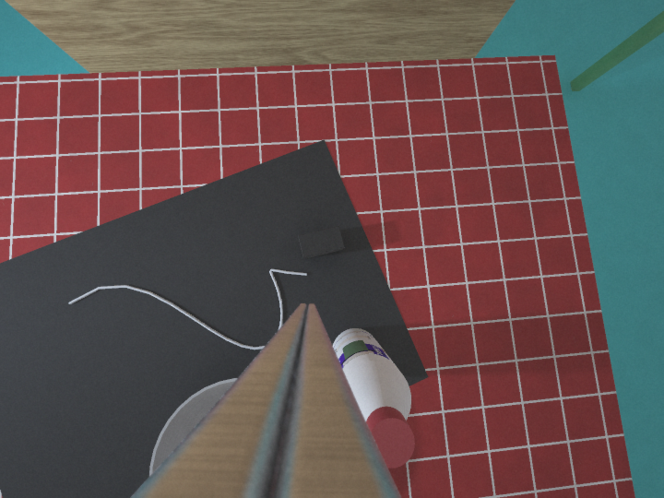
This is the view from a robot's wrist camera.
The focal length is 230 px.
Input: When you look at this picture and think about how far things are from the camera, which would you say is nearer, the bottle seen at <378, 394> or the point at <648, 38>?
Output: The bottle seen at <378, 394>
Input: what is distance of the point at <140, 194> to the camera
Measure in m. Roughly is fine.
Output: 0.32 m
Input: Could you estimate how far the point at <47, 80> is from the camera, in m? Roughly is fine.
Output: 0.33 m
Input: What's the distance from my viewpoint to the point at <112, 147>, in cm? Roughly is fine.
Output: 33 cm
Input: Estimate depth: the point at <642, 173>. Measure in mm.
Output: 1199 mm
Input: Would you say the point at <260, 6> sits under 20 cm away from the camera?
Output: No
